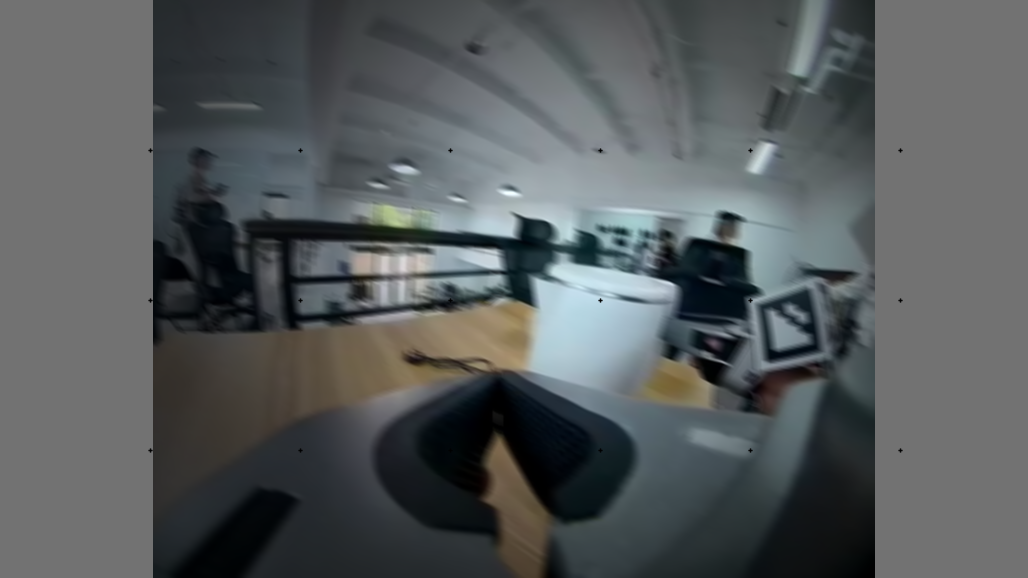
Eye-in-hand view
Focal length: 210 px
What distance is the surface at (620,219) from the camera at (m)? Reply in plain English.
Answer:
I'd estimate 5.13 m.
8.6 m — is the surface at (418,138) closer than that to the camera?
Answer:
Yes.
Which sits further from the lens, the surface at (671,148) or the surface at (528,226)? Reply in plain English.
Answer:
The surface at (671,148).
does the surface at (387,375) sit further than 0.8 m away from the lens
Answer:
No.
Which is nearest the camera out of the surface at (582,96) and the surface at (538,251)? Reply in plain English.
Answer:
Pretty sure it's the surface at (538,251).
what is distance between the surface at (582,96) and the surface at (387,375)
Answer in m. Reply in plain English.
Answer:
Roughly 4.13 m in a straight line.
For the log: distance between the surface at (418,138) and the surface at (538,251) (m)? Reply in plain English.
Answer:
My estimate is 5.23 m.
